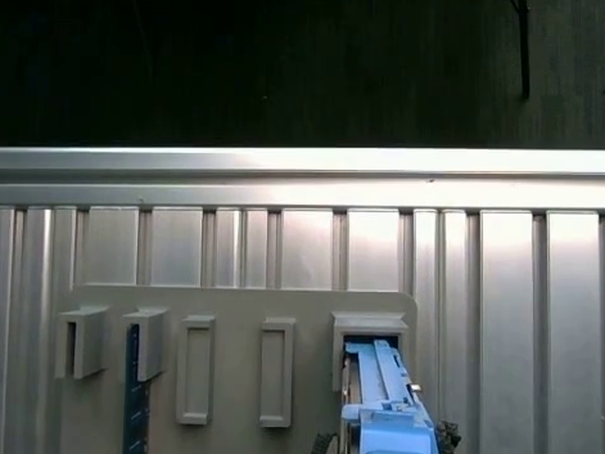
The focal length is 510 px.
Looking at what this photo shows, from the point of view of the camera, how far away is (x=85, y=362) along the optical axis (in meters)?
0.285

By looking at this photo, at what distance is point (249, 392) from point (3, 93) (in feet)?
3.840

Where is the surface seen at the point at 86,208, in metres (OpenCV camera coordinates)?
(-0.130, -0.011, 0.315)

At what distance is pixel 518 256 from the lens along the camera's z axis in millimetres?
294

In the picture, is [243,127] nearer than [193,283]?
No

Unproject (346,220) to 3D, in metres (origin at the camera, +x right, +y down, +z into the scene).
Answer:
(0.027, -0.004, 0.305)

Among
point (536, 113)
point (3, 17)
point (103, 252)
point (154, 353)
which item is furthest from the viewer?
point (3, 17)

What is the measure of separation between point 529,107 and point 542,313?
0.884 meters

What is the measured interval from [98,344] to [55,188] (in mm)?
97

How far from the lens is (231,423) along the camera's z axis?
0.970 feet

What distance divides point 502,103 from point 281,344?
0.942 metres

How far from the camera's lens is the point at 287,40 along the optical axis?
1.114 metres

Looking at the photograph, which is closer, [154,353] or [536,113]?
[154,353]

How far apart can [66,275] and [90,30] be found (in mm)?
1036

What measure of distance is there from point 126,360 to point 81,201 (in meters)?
0.102

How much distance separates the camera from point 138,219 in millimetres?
312

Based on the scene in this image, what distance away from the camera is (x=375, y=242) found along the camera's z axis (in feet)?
0.986

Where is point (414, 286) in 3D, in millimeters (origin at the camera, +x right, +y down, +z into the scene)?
(66, 35, 297)

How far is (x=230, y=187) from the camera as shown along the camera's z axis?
0.308 m

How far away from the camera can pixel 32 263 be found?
1.034 ft

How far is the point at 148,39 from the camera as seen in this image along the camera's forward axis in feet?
3.776

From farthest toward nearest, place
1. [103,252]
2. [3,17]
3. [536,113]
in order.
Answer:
[3,17]
[536,113]
[103,252]

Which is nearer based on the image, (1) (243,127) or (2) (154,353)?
(2) (154,353)
